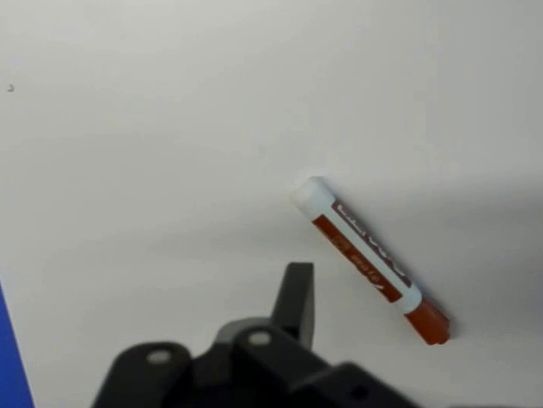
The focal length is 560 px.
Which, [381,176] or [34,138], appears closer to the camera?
[381,176]

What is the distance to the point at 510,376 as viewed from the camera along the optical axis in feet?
1.038

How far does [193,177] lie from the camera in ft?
1.018

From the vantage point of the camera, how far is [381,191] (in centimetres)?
29.6

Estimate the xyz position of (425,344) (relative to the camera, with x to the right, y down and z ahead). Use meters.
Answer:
(0.090, 0.082, 0.318)

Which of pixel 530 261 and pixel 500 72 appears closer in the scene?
pixel 500 72

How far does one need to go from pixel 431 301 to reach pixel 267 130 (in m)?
0.132

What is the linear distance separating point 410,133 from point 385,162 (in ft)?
0.065

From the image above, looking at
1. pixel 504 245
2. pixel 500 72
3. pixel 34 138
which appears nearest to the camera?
pixel 500 72

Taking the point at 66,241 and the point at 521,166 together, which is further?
the point at 66,241

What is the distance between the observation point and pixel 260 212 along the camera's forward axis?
1.017 ft

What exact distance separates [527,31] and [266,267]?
0.184 meters

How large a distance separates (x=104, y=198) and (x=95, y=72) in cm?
6.6

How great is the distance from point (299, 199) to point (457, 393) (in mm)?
153

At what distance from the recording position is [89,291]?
1.109 feet

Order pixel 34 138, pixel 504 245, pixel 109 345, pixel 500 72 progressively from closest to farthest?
1. pixel 500 72
2. pixel 504 245
3. pixel 34 138
4. pixel 109 345

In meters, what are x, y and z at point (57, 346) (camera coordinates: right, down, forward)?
(-0.124, 0.084, 0.351)

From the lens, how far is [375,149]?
11.46 inches

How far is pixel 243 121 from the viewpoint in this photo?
0.979ft

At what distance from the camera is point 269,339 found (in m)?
0.115

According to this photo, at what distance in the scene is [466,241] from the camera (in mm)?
297

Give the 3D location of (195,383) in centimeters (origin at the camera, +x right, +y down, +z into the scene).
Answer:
(-1.4, 3.5, 11.2)

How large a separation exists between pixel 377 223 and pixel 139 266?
13.5cm
